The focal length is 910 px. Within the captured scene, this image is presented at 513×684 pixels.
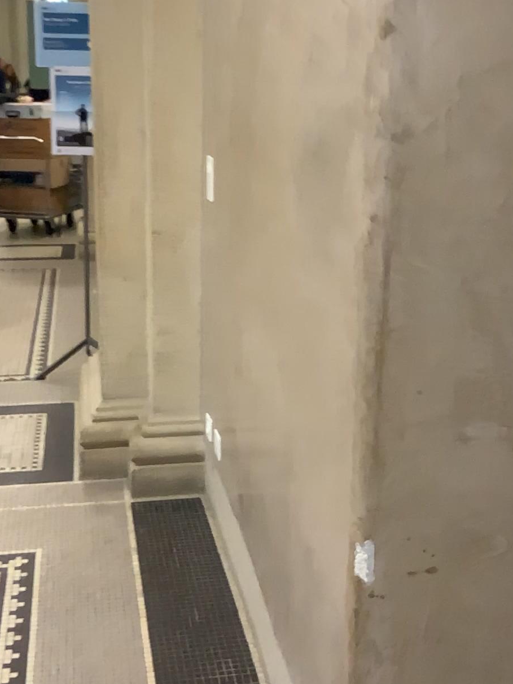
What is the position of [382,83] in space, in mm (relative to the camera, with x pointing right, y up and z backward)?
(182, 371, -1291)

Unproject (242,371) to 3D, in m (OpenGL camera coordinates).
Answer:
(-0.04, -0.08, -2.42)

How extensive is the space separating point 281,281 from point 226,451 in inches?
35.7

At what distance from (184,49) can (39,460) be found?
5.49ft

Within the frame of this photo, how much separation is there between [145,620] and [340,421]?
4.22 ft

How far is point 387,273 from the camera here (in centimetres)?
137

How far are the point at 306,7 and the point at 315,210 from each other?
38 cm

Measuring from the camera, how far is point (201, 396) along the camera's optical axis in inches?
125

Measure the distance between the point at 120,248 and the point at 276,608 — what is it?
61.2 inches

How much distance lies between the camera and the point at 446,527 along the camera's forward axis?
1484 millimetres

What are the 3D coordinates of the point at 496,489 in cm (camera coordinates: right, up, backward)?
(38, -23, -146)

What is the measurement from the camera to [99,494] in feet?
10.9

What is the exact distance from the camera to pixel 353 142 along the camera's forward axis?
4.61ft

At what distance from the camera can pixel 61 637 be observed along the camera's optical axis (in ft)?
8.14

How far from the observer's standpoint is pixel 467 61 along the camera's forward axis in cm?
128

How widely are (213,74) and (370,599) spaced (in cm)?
166

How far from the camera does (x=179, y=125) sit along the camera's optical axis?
3.06 meters

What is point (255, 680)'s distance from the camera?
92.0 inches
